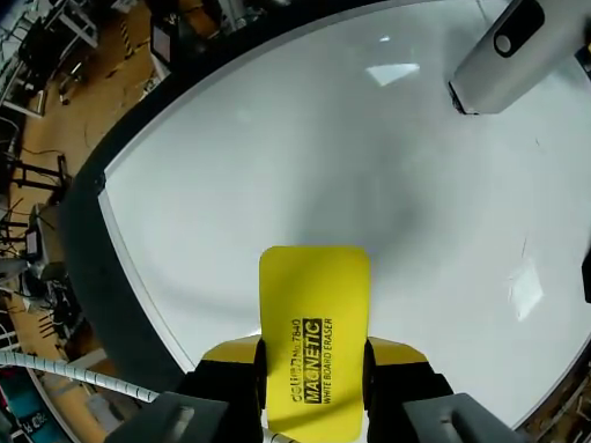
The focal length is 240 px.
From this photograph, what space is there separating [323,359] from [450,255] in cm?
14.5

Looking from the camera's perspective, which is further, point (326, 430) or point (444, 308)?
point (444, 308)

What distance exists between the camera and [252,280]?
0.188 meters

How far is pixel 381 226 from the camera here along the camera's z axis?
0.178 metres

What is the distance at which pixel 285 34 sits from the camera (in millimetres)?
201

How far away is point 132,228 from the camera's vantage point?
0.675 ft

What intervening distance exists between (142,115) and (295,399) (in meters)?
0.295

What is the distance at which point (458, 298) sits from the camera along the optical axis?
0.166 m

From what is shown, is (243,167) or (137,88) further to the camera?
(137,88)

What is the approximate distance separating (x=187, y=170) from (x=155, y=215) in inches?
2.07

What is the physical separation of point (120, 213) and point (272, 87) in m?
0.196

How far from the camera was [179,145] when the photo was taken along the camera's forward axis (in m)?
0.204

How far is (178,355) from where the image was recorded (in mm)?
193

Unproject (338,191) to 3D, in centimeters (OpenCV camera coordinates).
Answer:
(3.2, -2.3, 18.4)

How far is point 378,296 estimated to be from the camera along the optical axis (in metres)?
0.175

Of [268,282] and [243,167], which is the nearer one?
[268,282]

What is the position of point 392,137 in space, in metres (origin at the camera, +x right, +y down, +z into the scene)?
(0.079, -0.071, 0.181)
